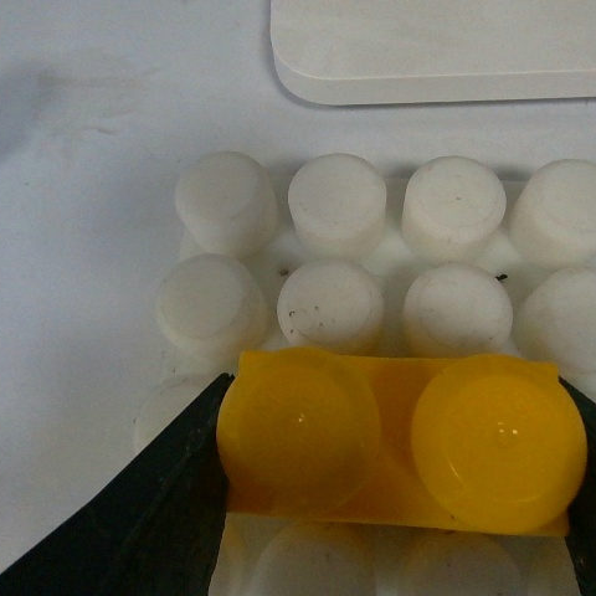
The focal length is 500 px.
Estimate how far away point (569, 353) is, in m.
0.11
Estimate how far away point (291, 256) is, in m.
0.14
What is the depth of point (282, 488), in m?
0.07
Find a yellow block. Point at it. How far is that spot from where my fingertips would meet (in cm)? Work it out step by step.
Where the fingertips would meet: at (387, 395), depth ≈ 10.2 cm
Yellow block: at (467, 443), depth ≈ 7.2 cm
Ahead = object depth − fingertip depth = 7.2 − 10.2 = -3.0 cm
Right of the fingertips ≈ 0.9 cm
Down from the fingertips ≈ 0.2 cm
Total distance = √(ahead² + right² + down²) = √((-3.0)² + 0.9² + 0.2²) = 3.1 cm
